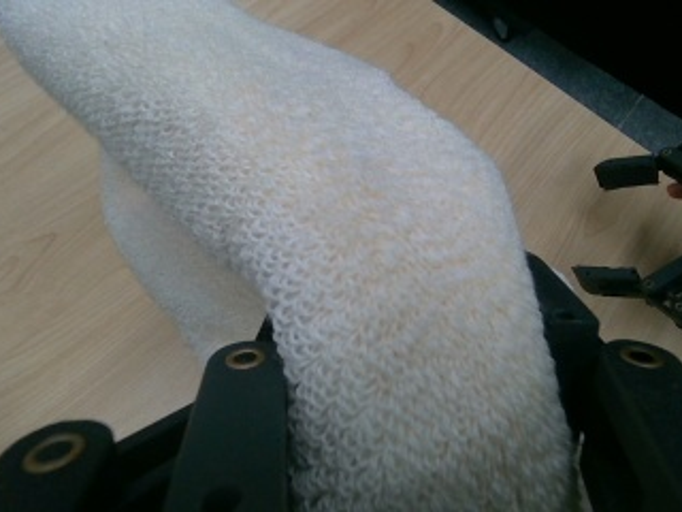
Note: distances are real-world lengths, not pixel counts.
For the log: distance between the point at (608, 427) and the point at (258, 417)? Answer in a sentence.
The real-world distance between the point at (608, 427) and the point at (258, 417) is approximately 5.1 centimetres.

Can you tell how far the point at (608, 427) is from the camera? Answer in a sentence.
Seen from the camera, the point at (608, 427) lies at a depth of 6.7 centimetres.

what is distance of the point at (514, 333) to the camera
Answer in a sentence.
The scene depth at the point at (514, 333) is 7.4 centimetres.

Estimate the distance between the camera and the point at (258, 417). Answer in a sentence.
The point at (258, 417) sits 6.2 centimetres from the camera.

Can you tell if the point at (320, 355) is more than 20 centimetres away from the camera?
No.

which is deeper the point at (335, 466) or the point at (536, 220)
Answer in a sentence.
Between the point at (335, 466) and the point at (536, 220), the greater distance from the camera belongs to the point at (536, 220).

